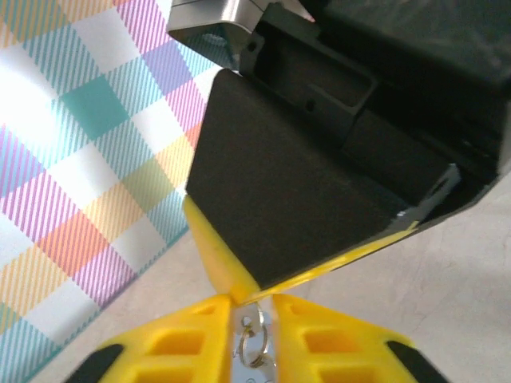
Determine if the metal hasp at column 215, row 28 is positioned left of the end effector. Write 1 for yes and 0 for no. 1
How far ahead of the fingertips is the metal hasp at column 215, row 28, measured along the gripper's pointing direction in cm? Approx. 6.6 cm.
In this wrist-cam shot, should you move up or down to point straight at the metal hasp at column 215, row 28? Up.
